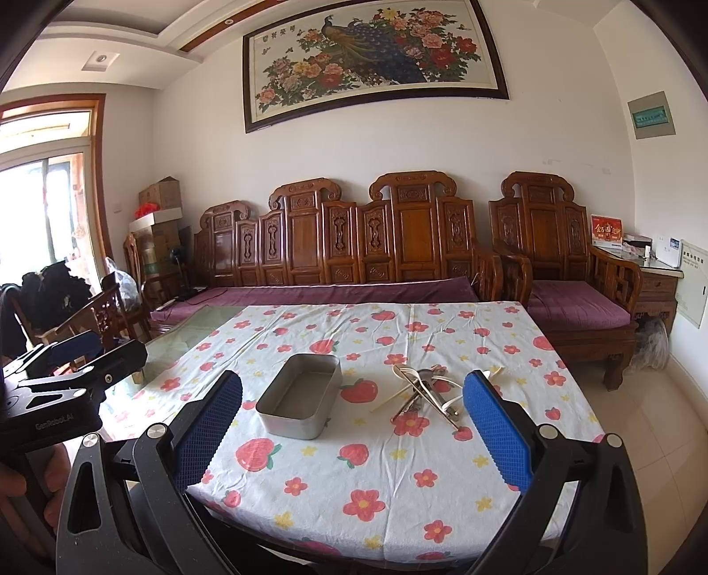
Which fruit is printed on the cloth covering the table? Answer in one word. Strawberry
So how far away from us is pixel (x=355, y=100) in this picture? (Unit: centimeters) 138 cm
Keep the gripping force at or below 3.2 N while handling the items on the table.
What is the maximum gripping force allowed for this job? The maximum gripping force allowed is 3.2 N.
Verify: pixel (x=464, y=208) has smaller depth from the camera than pixel (x=182, y=326). Reply YES or NO. NO
Give the depth of the wooden armchair @ (x=571, y=274) relative to the camera. (Unit: centimeters) 125 cm
Work out which of pixel (x=326, y=499) and pixel (x=431, y=246) is closer to the camera. pixel (x=326, y=499)
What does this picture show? A gripper reaches over a cloth-covered table holding a metal container and a pile of utensils, in a living room with carved wooden seating.
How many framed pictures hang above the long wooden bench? Just one
